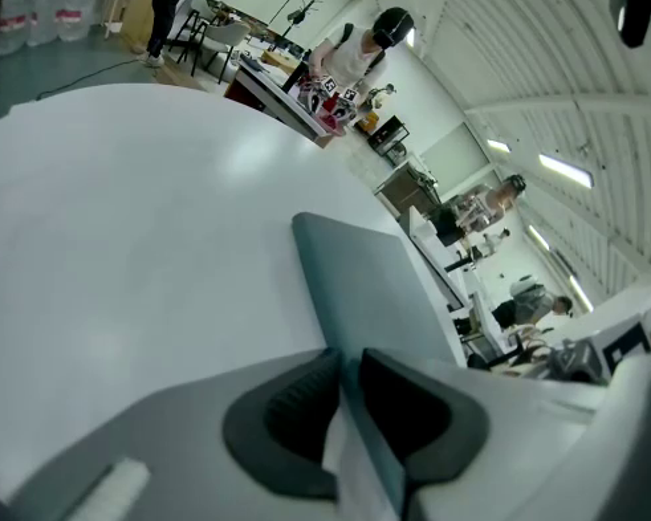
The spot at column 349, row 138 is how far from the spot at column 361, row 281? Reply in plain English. approx 15.8 ft
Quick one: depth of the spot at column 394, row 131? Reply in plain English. The depth is 15.0 ft.
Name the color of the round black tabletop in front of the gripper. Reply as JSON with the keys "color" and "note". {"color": "white", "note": "The tabletop in front of the gripper is white, not black."}
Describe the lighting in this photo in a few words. Bright indoor light from ceiling fixtures.
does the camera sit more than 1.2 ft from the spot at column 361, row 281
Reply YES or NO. NO
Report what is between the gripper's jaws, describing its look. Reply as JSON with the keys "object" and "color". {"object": "flat, smooth, rectangular item", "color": "grayish teal"}
